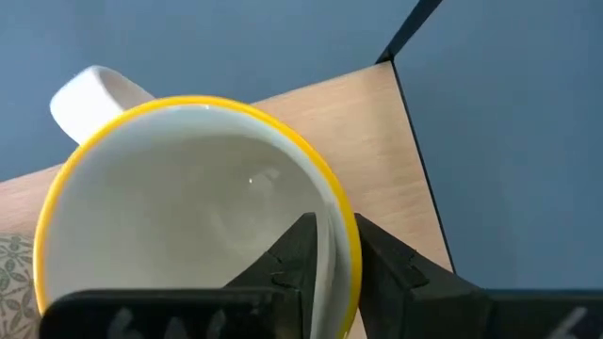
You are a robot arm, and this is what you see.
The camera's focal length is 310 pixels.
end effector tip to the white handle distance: 9.0 centimetres.
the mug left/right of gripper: Left.
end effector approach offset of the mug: 2.9 centimetres.
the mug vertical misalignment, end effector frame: 0.7 centimetres up.
